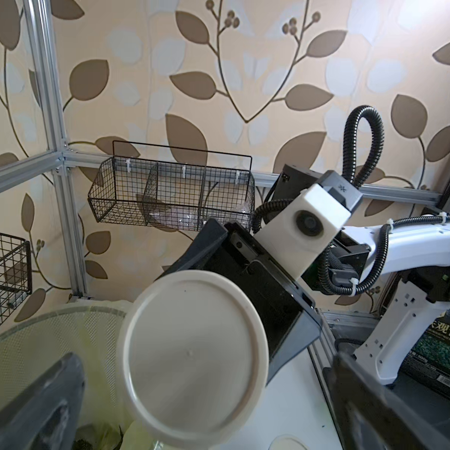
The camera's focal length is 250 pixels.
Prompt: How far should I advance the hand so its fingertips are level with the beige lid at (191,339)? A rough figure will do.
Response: 0.03 m along the approach axis.

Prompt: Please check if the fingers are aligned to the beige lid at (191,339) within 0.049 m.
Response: Yes.

